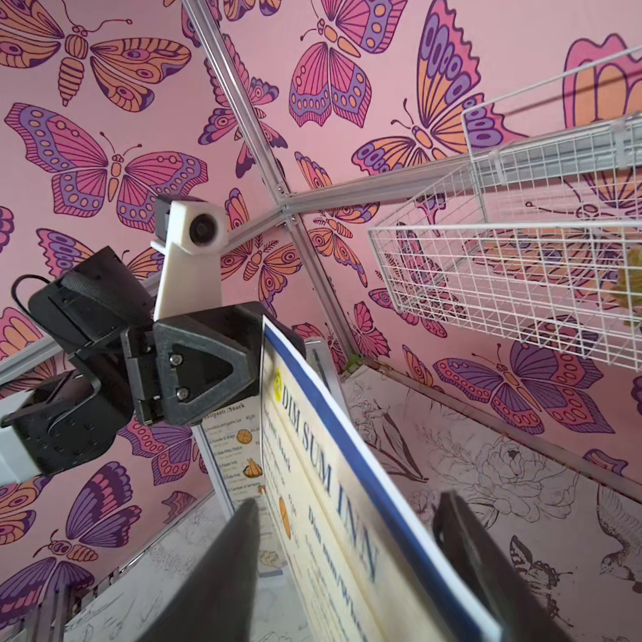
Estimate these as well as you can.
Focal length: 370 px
Query: Sideways distance, fingertips to the menu located at (345, 510), in centimetres?
Result: 0.2 cm left
Query: Determine the axial distance between the fingertips and the menu located at (345, 510). [centimetres]
Result: 1.3 cm
